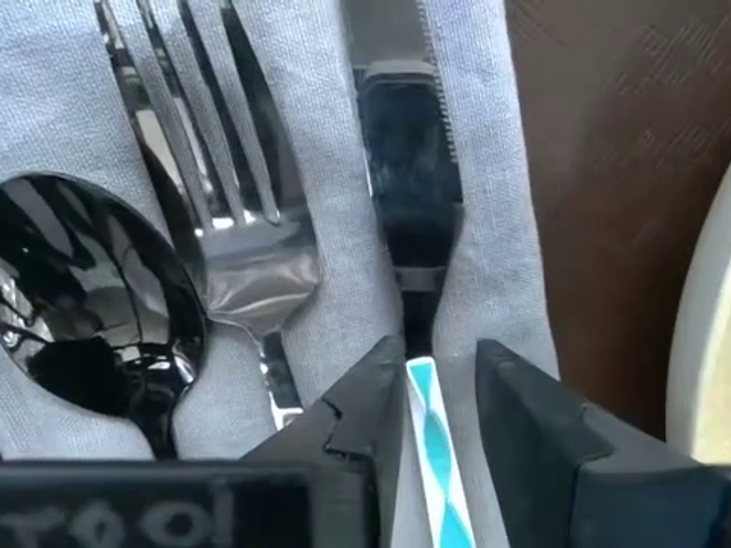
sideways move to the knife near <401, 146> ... Left by 1cm
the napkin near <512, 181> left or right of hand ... Right
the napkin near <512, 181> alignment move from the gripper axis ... Right by 1cm and up by 4cm
